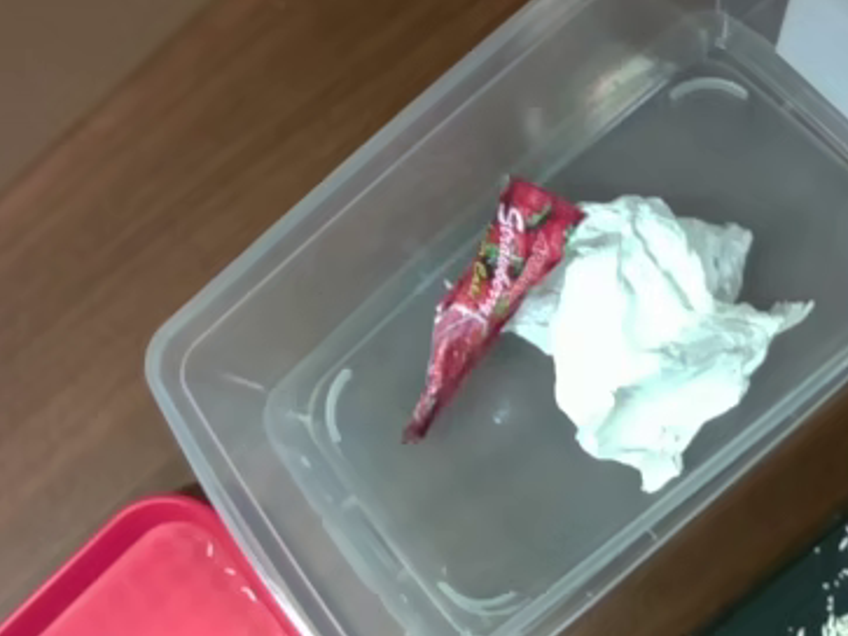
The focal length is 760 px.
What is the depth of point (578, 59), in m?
0.35
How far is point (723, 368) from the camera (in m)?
0.34
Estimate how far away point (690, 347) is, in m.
0.34
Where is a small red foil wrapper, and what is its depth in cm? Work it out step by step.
Position in the image: (524, 244)
Opposite edges: (409, 440), (550, 192)
Span in the image = sqrt((550 - 409)^2 + (440 - 192)^2) = 285 px
Real span: about 13.5 cm
Distance = focal length * real span / span in the image = 760 * 13.5 / 285 = 36.0 cm
